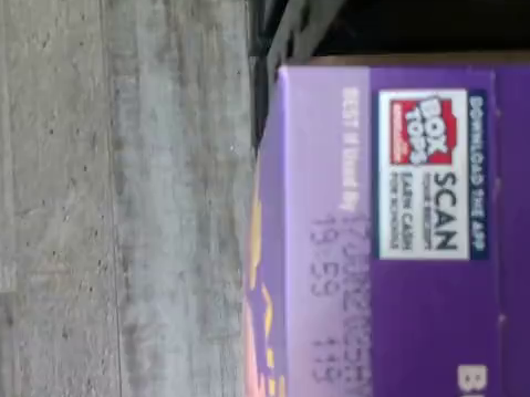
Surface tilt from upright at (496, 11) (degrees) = 64
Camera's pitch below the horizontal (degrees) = 81
